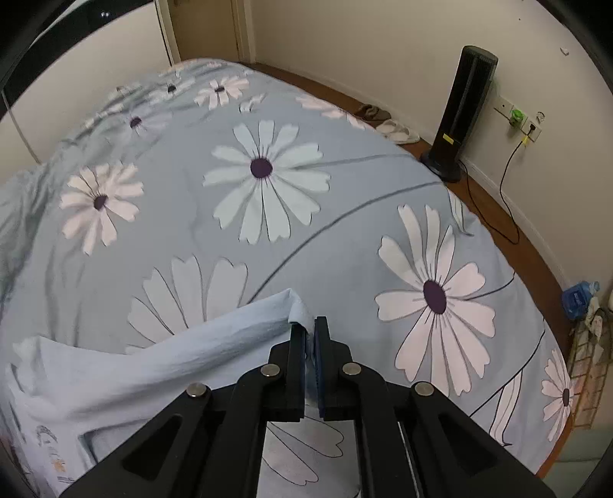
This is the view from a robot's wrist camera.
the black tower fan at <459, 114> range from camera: 74.2 cm
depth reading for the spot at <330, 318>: 20.8 cm
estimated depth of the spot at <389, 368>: 18.7 cm
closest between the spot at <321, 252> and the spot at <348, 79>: The spot at <321, 252>
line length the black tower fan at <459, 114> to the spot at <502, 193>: 54.1 cm
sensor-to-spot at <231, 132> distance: 33.0 cm
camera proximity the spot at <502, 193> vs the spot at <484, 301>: The spot at <484, 301>
